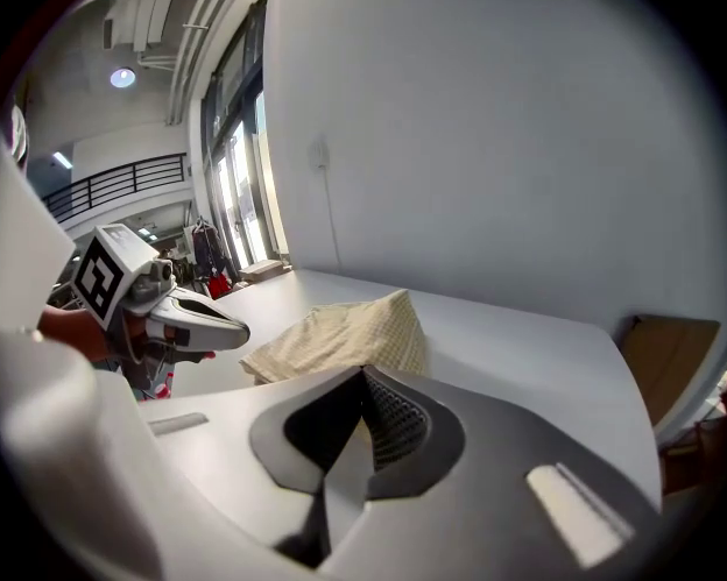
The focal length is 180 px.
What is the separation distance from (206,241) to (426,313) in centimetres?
358.9

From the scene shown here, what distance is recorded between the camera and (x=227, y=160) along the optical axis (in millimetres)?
1664

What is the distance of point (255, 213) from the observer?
1602mm

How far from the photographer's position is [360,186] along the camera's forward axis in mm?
552

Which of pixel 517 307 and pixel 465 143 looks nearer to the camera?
pixel 465 143

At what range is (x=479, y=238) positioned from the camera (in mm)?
406

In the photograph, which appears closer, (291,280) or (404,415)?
(404,415)

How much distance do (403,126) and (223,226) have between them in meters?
3.484

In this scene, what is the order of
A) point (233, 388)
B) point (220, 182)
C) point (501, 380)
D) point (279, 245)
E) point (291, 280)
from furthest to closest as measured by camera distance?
1. point (220, 182)
2. point (279, 245)
3. point (291, 280)
4. point (233, 388)
5. point (501, 380)

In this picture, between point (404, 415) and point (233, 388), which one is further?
point (233, 388)

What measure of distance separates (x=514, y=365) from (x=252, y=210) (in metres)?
2.374

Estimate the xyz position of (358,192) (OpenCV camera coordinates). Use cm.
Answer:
(-1.9, -34.4, 56.7)

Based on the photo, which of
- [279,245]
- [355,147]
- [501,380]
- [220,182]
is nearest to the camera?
[501,380]

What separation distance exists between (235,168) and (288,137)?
6.085 ft

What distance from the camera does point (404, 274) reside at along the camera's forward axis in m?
0.584

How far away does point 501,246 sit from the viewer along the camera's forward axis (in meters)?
0.380

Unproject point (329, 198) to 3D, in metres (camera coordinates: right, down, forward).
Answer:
(-0.142, -0.377, 0.662)

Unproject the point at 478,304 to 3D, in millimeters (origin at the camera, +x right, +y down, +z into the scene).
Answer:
(276, 36, 380)

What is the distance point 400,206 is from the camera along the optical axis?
0.500 m

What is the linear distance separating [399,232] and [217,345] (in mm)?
529

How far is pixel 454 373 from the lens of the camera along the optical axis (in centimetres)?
21.9

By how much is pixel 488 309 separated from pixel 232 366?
55.5cm

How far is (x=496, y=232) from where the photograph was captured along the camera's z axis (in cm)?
37.5
